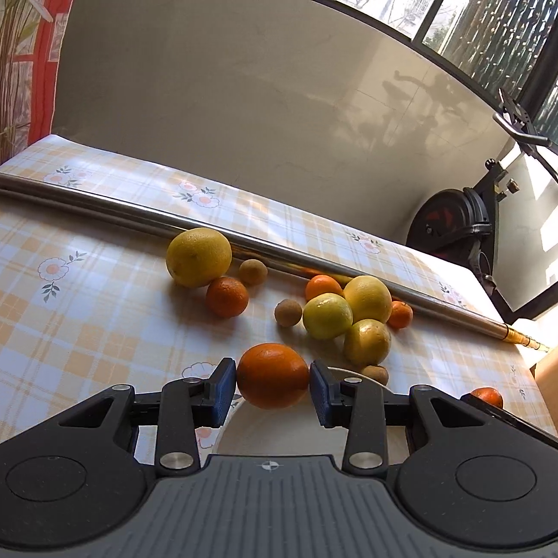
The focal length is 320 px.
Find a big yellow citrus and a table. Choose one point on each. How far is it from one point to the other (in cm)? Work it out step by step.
Big yellow citrus: at (198, 256), depth ≈ 27.0 cm
Table: at (19, 300), depth ≈ 21.3 cm
Offset in the image plane ≈ 15.8 cm
Depth offset = 27.0 − 21.3 = 5.7 cm
Straight-line distance = √(offset in the image plane² + depth offset²) = √(15.8² + 5.7²) = 16.8 cm
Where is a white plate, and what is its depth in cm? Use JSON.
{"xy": [277, 437], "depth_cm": 22.1}
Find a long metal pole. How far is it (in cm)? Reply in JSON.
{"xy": [105, 203], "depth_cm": 30.4}
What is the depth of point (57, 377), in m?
0.189
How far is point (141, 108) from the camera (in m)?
1.184
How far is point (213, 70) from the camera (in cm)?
109.6
